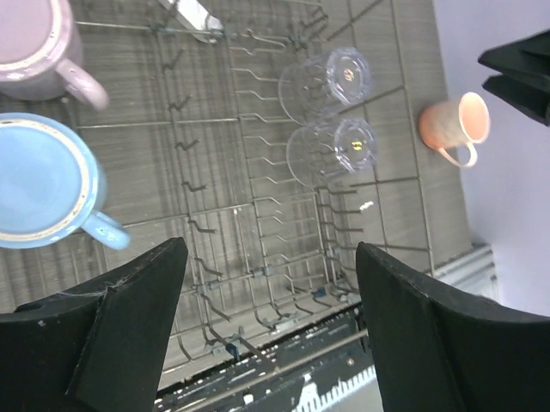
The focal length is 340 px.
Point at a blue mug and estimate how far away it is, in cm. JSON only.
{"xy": [43, 176], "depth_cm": 25.5}
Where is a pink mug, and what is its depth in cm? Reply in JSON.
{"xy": [34, 43], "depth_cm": 25.0}
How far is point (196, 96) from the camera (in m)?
0.437
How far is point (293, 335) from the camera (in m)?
0.498
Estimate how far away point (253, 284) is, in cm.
46.3
